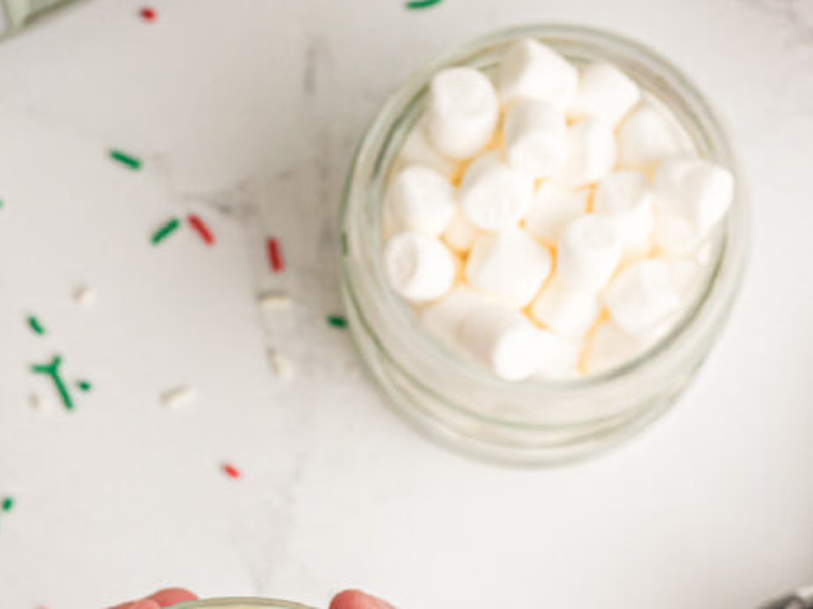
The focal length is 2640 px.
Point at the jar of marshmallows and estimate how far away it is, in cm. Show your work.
Pixel: (542, 244)
Endpoints: (469, 448), (613, 38)
Size in the image = sqrt((613 - 469)**2 + (448 - 38)**2) = 435 px
Actual size ~ 8.1 cm
Distance = focal length * actual size / size in the image = 2640 * 8.1 / 435 = 49.2 cm
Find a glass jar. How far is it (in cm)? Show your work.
Pixel: (478, 386)
Endpoints: (464, 450), (627, 41)
Size in the image = sqrt((627 - 464)**2 + (450 - 41)**2) = 440 px
Actual size ~ 8.4 cm
Distance = focal length * actual size / size in the image = 2640 * 8.4 / 440 = 50.4 cm
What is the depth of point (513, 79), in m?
0.494
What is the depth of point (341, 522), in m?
0.534
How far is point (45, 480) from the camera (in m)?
0.537
